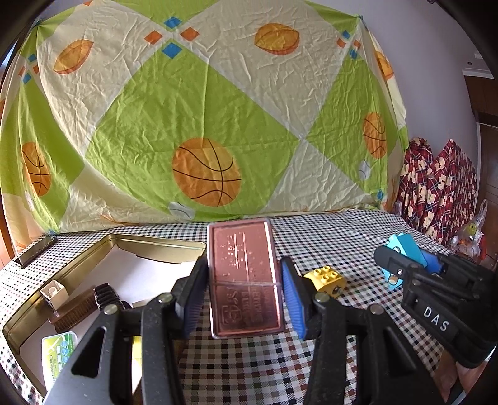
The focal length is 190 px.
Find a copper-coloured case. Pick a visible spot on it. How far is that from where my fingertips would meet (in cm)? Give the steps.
Where the fingertips would meet: at (243, 262), depth ~ 13.1 cm
Copper-coloured case: at (244, 274), depth ~ 10.5 cm
Forward = object depth - fingertip depth = 10.5 - 13.1 = -2.6 cm
Right of the fingertips ~ 0.1 cm
Down from the fingertips ~ 0.0 cm
Total distance = sqrt(forward**2 + right**2 + down**2) = sqrt((-2.6)**2 + 0.1**2 + 0.0**2) = 2.6 cm
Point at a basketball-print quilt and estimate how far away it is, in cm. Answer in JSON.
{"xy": [139, 111], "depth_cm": 32.2}
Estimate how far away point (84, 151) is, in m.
0.319
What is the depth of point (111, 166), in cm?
35.1
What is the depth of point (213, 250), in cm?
11.3
